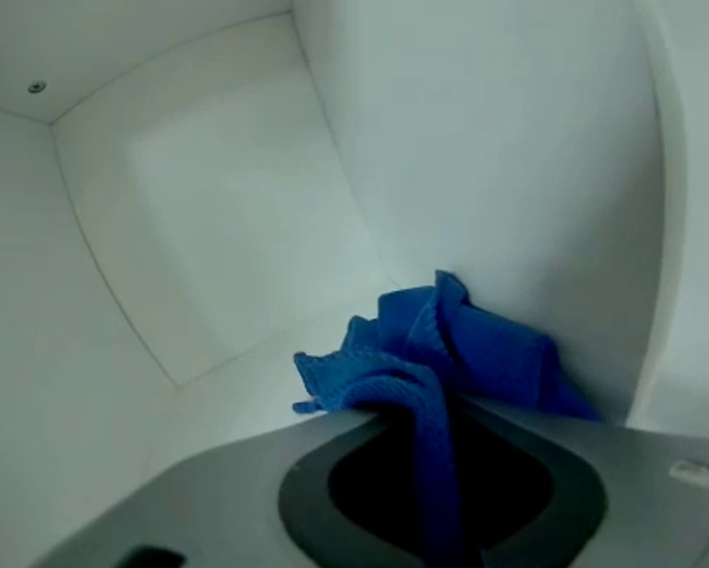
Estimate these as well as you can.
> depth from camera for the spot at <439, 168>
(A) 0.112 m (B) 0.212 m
(A) 0.112 m
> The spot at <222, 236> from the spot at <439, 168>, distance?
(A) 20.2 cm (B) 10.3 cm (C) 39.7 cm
(A) 20.2 cm
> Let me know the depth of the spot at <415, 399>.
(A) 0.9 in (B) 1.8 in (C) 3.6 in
(C) 3.6 in
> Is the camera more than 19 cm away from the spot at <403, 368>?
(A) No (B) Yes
(A) No
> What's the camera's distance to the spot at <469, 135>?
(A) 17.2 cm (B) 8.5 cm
(B) 8.5 cm
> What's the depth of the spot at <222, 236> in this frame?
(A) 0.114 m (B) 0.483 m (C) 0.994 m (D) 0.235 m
(D) 0.235 m
